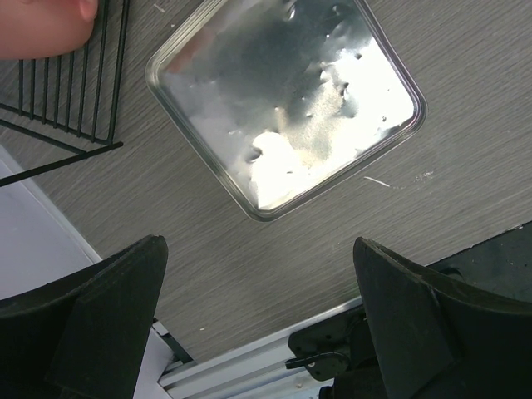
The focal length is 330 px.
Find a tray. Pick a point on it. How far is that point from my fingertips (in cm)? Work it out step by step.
Where the fingertips would meet: pixel (259, 241), depth ~ 14.9 cm
Tray: pixel (288, 93), depth ~ 28.2 cm
Forward = object depth - fingertip depth = 28.2 - 14.9 = 13.3 cm
Right of the fingertips ~ 2.2 cm
Down from the fingertips ~ -11.1 cm
Straight-line distance = sqrt(forward**2 + right**2 + down**2) = sqrt(13.3**2 + 2.2**2 + (-11.1)**2) = 17.5 cm
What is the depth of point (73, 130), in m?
0.323
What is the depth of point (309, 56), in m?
0.268
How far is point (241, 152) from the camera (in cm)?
31.0
